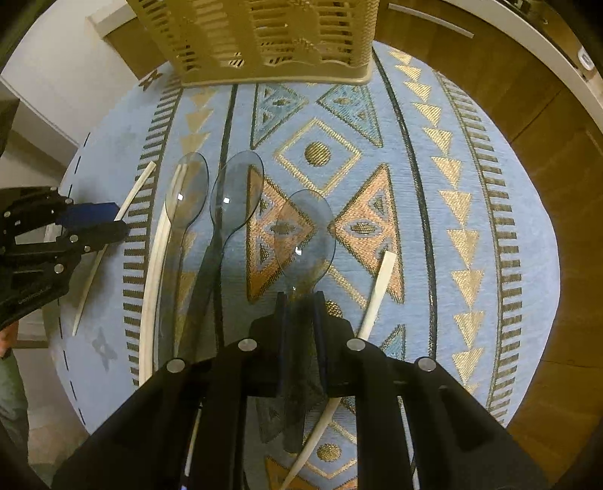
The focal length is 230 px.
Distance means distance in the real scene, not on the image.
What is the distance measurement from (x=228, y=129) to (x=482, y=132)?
21.8cm

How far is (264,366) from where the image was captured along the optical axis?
0.07m

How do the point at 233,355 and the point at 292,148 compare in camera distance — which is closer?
the point at 233,355

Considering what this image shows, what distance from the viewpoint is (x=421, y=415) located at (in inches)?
1.83

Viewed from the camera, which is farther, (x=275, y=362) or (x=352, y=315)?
(x=352, y=315)

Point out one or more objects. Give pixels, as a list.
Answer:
- clear plastic spoon (305, 234)

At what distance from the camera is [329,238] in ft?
0.45

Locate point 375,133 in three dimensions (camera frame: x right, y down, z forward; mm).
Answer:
(53, -80, 146)

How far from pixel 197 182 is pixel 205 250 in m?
0.05

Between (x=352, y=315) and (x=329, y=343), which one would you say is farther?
(x=352, y=315)

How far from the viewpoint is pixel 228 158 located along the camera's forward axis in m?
0.15

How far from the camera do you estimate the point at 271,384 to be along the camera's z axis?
2.44 inches

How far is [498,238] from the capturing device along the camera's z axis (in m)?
0.12

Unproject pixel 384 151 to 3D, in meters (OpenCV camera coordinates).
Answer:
(0.058, -0.065, 0.143)

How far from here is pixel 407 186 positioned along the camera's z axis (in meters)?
0.14

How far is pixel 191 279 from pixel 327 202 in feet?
0.33

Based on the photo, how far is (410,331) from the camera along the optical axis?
4.81 inches

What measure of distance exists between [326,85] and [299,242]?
0.13 meters
